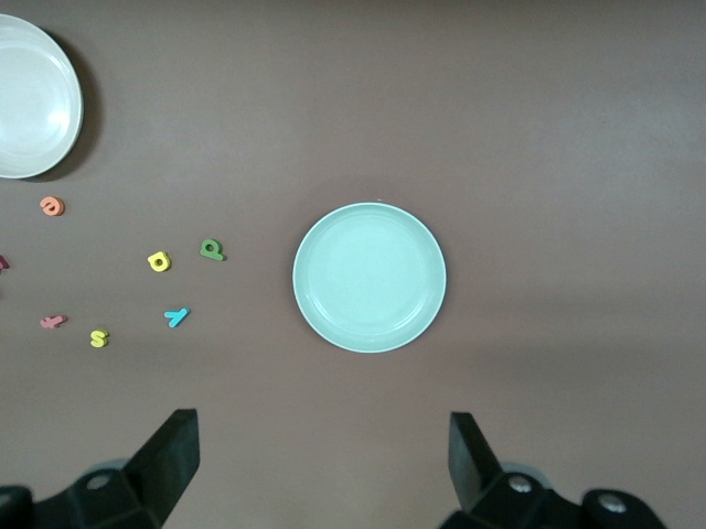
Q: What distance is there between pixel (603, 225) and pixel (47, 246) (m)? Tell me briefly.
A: The Euclidean distance from pixel (603, 225) to pixel (47, 246) measures 0.759 metres.
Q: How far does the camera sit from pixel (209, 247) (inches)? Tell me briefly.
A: The distance from the camera to pixel (209, 247) is 23.0 inches.
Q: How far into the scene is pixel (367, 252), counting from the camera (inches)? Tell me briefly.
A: The estimated depth of pixel (367, 252) from the camera is 22.4 inches.
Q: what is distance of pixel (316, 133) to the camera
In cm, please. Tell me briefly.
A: Along the camera's viewing axis, pixel (316, 133) is 55.4 centimetres out.
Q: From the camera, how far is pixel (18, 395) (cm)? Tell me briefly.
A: The depth of pixel (18, 395) is 63.4 centimetres.
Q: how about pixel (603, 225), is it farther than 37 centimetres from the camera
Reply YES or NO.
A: YES
